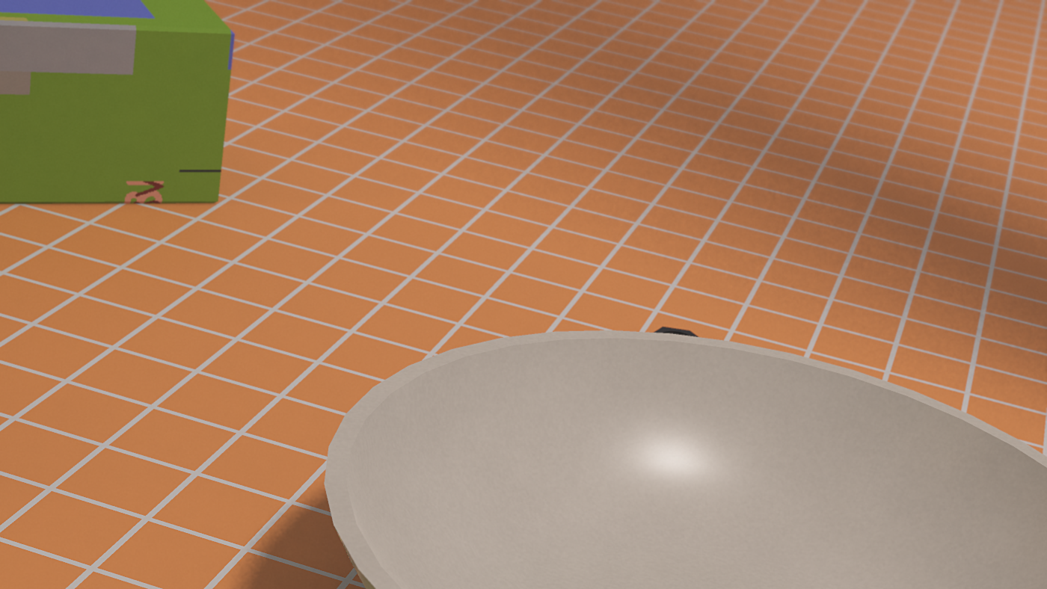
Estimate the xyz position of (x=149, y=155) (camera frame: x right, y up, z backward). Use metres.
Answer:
(-0.080, 0.030, -0.389)

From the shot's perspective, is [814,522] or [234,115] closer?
[814,522]

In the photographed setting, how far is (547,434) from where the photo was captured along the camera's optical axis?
291mm

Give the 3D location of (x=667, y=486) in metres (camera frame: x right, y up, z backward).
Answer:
(0.023, -0.031, -0.295)

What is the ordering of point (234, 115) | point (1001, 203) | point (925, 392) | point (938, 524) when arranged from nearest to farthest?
point (938, 524), point (925, 392), point (234, 115), point (1001, 203)

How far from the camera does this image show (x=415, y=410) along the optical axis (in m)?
0.273

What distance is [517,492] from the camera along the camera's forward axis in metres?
0.282

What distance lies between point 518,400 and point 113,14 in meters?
0.147

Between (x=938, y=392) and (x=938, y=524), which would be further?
(x=938, y=392)

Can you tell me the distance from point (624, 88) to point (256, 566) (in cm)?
29.7

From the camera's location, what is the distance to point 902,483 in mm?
292

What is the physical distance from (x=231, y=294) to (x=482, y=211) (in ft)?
0.274

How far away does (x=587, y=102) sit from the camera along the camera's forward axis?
520 mm

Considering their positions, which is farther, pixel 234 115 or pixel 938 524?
pixel 234 115

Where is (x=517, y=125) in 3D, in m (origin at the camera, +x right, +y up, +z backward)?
(-0.002, 0.046, -0.489)

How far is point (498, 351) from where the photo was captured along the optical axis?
0.946ft

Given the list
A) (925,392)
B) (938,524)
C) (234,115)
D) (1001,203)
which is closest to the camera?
(938,524)

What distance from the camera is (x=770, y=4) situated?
67.6 cm

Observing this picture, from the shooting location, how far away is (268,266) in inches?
14.70

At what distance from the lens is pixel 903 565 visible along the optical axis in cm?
28.4

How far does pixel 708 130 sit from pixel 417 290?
0.164m

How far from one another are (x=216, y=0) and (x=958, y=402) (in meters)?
0.287

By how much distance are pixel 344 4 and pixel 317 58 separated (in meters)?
0.066
